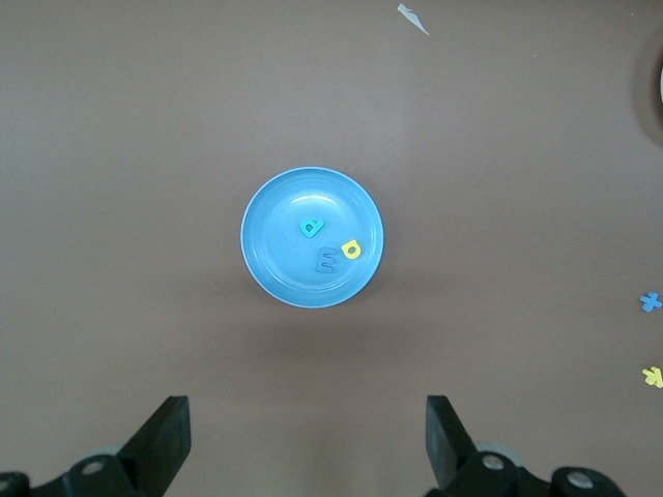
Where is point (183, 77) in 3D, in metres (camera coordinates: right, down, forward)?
(-0.207, -0.241, 0.546)

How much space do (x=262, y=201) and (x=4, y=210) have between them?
37.6cm

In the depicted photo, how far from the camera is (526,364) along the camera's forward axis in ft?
2.014

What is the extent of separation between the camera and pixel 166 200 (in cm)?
57.3

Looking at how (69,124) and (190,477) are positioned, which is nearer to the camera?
(69,124)

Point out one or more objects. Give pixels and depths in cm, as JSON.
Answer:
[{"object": "blue plate", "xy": [275, 264], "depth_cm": 58.0}]

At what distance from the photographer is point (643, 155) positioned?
1.856 ft

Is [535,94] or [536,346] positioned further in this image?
[536,346]

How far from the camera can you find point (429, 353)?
61.0 centimetres

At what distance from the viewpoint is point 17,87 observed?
0.547 meters

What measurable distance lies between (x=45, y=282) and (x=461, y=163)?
63.3 centimetres

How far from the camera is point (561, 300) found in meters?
0.599

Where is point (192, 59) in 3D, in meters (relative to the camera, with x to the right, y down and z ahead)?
(-0.194, -0.264, 0.543)

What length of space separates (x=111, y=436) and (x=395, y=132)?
639 mm

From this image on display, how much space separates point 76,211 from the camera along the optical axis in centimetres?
57.4

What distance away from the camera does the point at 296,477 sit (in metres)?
0.643

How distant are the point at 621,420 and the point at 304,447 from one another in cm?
50.3

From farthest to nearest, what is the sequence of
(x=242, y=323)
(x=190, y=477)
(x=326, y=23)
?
(x=190, y=477) → (x=242, y=323) → (x=326, y=23)
